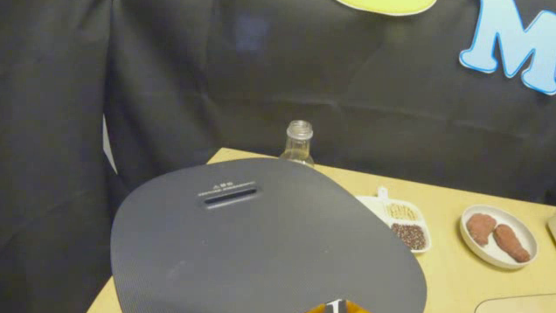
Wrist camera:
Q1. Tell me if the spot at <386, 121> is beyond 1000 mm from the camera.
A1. no

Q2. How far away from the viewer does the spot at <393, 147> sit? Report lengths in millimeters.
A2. 738 mm

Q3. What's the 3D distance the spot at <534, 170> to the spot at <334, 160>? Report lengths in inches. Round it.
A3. 30 in

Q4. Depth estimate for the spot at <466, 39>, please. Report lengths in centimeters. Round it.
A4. 55 cm

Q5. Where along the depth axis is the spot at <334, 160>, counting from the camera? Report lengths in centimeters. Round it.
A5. 78 cm

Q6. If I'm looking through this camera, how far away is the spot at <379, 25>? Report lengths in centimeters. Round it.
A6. 58 cm

